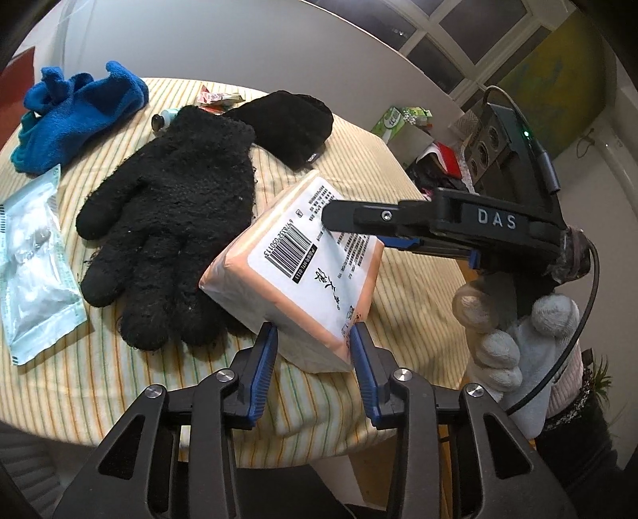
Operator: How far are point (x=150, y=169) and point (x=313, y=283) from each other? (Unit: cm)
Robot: 13.7 centimetres
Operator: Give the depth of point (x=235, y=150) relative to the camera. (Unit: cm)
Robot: 18.3 centimetres
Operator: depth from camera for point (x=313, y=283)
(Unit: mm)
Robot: 125 millimetres
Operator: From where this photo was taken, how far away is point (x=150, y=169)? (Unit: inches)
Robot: 5.3 inches
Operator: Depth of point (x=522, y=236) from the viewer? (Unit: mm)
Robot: 80 millimetres
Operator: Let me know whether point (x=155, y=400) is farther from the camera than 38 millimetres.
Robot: yes
